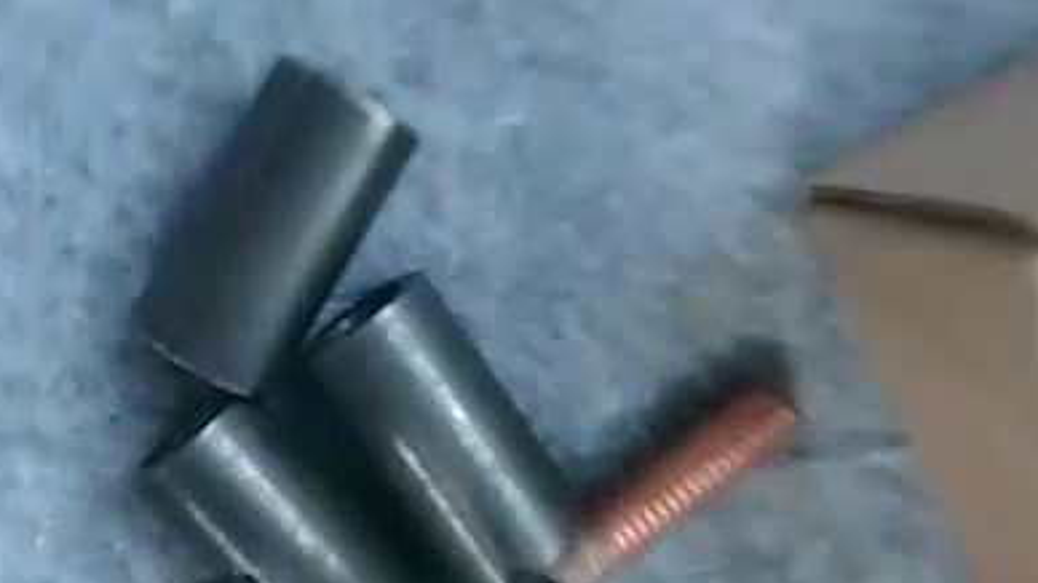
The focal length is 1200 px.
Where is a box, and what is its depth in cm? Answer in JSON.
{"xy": [999, 242], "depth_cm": 10.0}
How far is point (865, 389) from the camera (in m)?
0.14
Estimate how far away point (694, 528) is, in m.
0.15
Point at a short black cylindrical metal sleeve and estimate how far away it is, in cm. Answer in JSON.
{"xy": [266, 234], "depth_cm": 12.4}
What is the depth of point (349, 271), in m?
0.14
